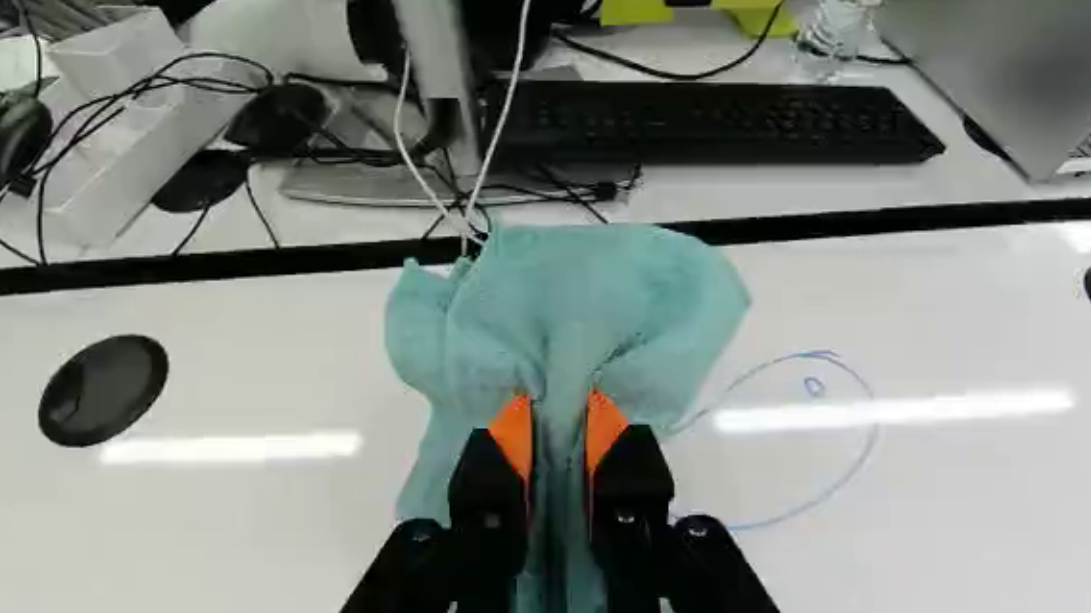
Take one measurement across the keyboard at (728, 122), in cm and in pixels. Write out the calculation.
Real size ≈ 41.1 cm
Opposite edges: (508, 122), (919, 122)
Size in pixels = 919 - 508 = 411 px
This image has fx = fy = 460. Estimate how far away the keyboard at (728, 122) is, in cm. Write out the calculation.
Depth = focal length · real size / size in pixels = 460 · 41.1 / 411 = 46.0 cm
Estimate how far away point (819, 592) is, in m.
0.27
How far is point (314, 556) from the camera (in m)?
0.28
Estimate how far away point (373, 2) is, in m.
0.39
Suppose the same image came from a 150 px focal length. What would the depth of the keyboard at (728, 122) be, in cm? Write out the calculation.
Depth = focal length · real size / size in pixels = 150 · 41.1 / 411 = 15.0 cm
